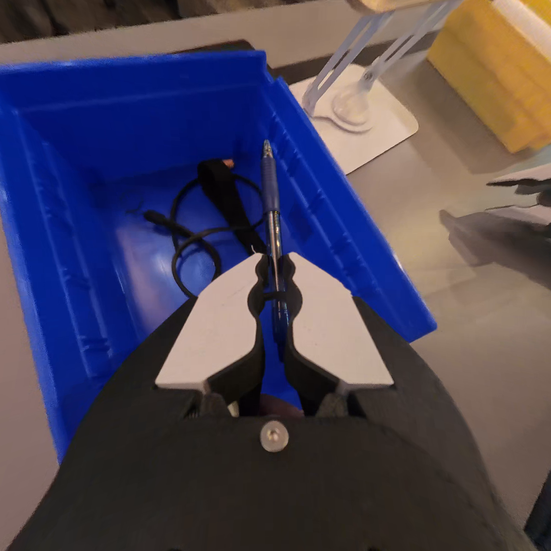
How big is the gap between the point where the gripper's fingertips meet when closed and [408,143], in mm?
376

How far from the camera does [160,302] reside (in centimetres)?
22.2

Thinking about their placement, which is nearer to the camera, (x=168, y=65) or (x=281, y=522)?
(x=281, y=522)

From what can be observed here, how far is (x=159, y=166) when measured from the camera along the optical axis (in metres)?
0.264

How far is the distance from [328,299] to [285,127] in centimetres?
19.9

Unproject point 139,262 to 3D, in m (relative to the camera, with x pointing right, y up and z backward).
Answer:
(-0.136, 0.013, -0.230)

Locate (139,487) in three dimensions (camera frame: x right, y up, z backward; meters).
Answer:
(-0.025, -0.039, -0.042)

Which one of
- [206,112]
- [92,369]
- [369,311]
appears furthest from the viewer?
[206,112]

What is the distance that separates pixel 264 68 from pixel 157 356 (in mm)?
268

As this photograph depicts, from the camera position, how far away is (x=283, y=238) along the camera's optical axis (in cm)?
27.2

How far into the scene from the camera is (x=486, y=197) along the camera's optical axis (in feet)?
1.218

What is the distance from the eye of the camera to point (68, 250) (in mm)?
161

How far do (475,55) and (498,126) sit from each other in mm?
128

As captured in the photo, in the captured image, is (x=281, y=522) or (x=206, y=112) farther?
(x=206, y=112)

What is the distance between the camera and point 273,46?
1.259 feet

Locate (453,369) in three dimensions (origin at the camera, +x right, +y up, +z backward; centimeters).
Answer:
(20.3, -10.7, -26.3)

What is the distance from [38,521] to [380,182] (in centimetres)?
39.5

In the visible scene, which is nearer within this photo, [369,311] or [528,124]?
[369,311]

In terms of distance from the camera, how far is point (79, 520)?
3.9cm

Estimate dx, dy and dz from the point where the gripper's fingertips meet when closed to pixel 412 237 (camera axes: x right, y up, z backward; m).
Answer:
(0.186, 0.041, -0.171)

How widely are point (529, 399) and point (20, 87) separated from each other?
1.834 feet

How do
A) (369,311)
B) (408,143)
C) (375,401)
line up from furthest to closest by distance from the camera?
(408,143)
(369,311)
(375,401)

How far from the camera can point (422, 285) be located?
29.1 cm

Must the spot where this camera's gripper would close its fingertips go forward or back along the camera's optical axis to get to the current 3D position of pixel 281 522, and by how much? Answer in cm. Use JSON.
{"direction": "back", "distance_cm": 10.4}

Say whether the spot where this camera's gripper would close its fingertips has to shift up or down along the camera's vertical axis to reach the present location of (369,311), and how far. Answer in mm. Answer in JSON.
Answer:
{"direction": "down", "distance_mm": 24}

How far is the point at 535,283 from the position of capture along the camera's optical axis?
0.332 meters

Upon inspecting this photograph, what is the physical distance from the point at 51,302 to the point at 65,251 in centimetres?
4.7
